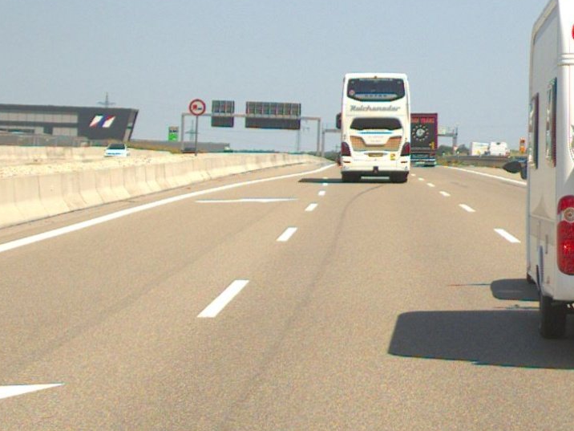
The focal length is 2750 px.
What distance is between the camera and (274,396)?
16.2 meters

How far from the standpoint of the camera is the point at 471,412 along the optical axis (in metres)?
15.1

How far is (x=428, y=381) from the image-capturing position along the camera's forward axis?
1702cm

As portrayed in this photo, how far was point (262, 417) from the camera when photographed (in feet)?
48.9

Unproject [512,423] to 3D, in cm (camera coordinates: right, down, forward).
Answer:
(120, 110, 1460)

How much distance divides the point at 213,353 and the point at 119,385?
8.09ft

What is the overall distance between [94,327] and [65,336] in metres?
1.03

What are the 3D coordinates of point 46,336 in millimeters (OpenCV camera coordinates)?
(-1799, 899, 20760)

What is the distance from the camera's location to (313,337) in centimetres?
2073

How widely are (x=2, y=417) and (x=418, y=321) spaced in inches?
307

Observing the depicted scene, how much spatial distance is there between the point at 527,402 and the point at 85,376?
3.17 m

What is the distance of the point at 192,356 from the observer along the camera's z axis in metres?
19.0

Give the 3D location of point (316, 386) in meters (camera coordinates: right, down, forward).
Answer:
(0.18, 1.04, 16.86)

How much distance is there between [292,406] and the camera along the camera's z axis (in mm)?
15557

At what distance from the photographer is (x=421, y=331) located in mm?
21125

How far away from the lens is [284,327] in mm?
21806
